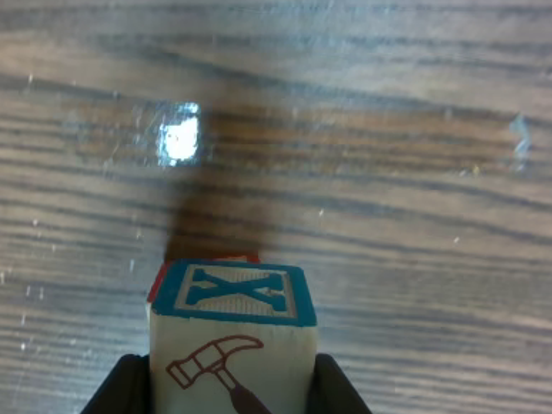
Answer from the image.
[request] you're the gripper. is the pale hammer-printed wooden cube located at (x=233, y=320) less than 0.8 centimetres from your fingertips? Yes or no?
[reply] no
